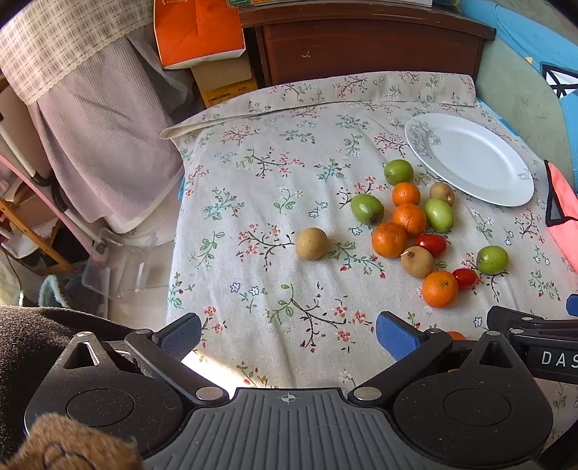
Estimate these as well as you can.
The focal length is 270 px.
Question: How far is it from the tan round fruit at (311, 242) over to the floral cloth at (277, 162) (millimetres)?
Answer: It comes to 142 millimetres.

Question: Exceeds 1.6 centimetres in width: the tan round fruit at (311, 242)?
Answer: Yes

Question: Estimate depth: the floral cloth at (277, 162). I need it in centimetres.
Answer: Close to 32.0 centimetres.

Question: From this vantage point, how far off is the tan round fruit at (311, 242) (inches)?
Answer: Looks like 8.9 inches.

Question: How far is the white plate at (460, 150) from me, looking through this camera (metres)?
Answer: That's 0.301 metres.

